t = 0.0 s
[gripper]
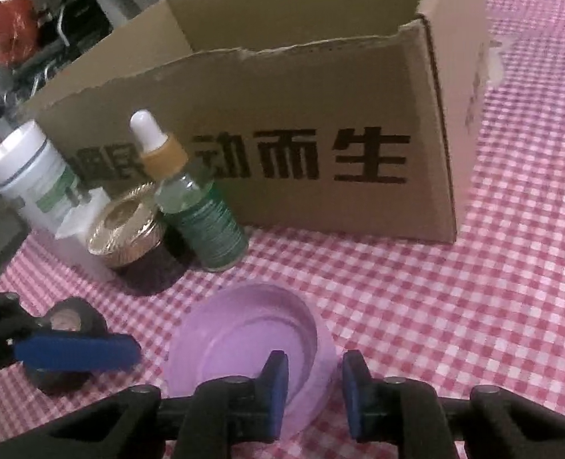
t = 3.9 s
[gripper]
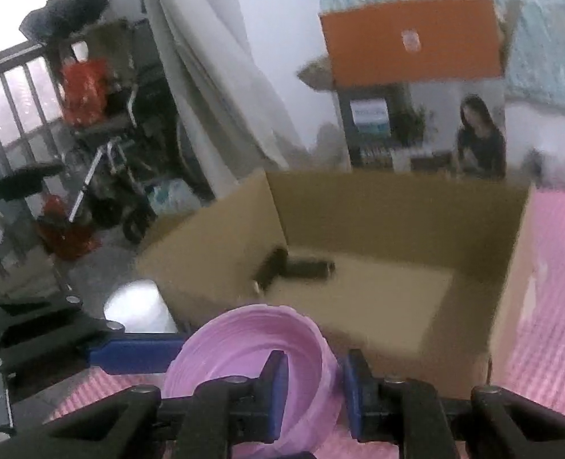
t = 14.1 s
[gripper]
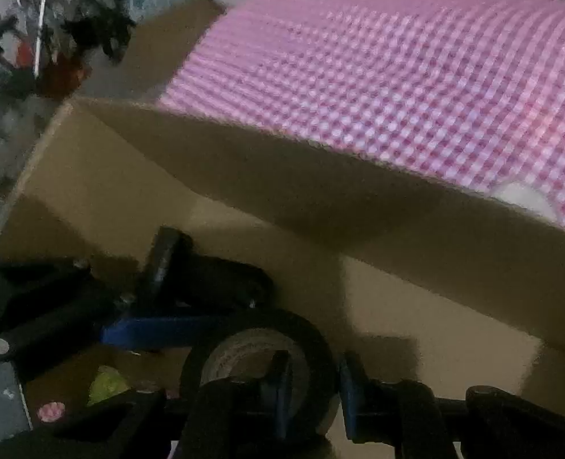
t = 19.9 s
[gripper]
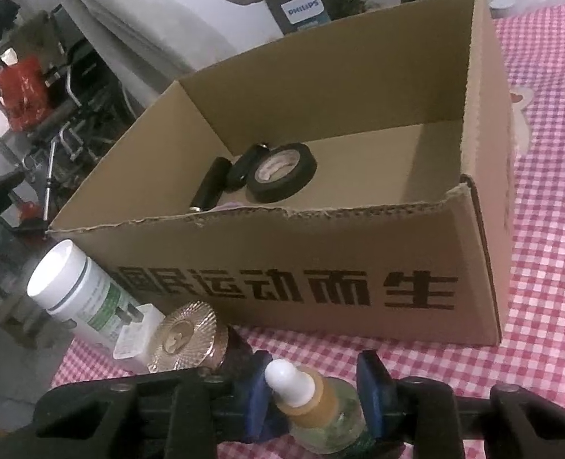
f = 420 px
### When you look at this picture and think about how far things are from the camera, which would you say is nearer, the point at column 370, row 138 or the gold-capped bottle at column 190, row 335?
The gold-capped bottle at column 190, row 335.

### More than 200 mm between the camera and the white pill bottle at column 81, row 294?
Yes.

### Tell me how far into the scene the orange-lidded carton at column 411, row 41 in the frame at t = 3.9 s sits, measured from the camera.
Approx. 919 mm.

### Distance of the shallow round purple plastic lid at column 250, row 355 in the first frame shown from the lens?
Approx. 166 mm.

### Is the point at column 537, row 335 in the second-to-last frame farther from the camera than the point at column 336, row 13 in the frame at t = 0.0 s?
No.

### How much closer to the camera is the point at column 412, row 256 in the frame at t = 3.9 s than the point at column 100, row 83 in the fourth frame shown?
1101 mm.

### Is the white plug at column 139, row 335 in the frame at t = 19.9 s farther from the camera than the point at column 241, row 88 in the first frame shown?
Yes.

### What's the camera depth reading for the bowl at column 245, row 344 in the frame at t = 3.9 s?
Approx. 168 mm.

